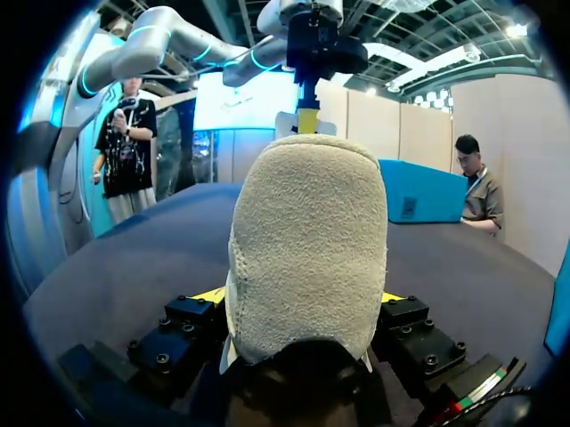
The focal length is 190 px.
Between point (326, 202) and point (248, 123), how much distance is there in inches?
72.09

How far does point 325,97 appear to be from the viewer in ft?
5.791

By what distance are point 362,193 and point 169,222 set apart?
1.237 feet

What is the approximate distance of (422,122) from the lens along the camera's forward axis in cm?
182.7

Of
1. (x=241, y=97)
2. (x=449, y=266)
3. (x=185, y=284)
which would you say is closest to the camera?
(x=185, y=284)

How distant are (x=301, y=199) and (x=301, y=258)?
0.022 m

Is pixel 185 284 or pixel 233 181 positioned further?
pixel 233 181

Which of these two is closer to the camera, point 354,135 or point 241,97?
point 241,97

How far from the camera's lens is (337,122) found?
76.34 inches

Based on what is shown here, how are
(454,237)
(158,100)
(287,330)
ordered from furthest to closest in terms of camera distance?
(158,100) > (454,237) > (287,330)

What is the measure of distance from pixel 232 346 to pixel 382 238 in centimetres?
8.5

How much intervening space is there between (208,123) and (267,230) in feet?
6.275

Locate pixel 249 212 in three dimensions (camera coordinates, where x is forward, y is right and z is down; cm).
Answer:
(7.3, -1.9, -0.3)

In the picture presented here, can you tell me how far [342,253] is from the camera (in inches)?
2.66

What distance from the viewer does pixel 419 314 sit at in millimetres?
69

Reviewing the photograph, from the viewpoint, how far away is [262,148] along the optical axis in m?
1.850

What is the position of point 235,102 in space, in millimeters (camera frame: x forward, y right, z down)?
(1490, -598, -1122)

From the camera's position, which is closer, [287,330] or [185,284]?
[287,330]

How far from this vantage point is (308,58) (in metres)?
0.165

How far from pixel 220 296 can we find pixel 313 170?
86 millimetres

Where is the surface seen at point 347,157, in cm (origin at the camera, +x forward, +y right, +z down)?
(7.4, 2.1, -2.6)

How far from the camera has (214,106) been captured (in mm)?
1459

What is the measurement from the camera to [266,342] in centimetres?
6.1
